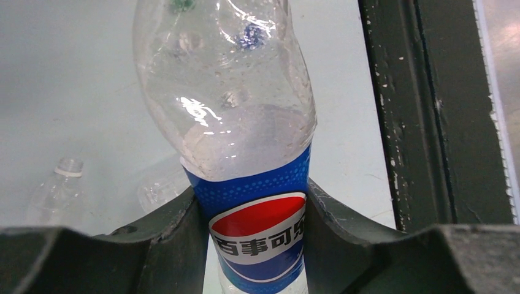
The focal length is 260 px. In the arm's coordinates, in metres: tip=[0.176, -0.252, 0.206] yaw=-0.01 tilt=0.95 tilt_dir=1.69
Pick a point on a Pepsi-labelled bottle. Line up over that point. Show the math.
Pepsi-labelled bottle: pixel (248, 146)
Spot straight below the gripper: (257, 178)
Offset right in the image ~ 0.009 m, after correcting for the viewing angle (in raw pixels, the point is left of the landing spot)
Offset up in the image ~ 0.014 m
Image right, in the arm's axes = (cos(yaw), sin(yaw)) = (cos(-0.01), sin(-0.01)) = (1.000, -0.010)
Image up, in the arm's axes = (-sin(yaw), cos(yaw)) = (0.010, 1.000)
Move = offset right * image right + offset up * image up = 0.009 * (1.000, -0.010) + 0.014 * (0.010, 1.000) = (0.009, 0.014) m
New position = tip + move = (0.176, -0.252) + (0.009, 0.014) = (0.185, -0.238) m
Distance to move = sqrt(0.009**2 + 0.014**2) = 0.017 m
Lined up already (within 0.02 m)? 0.017 < 0.02, so yes
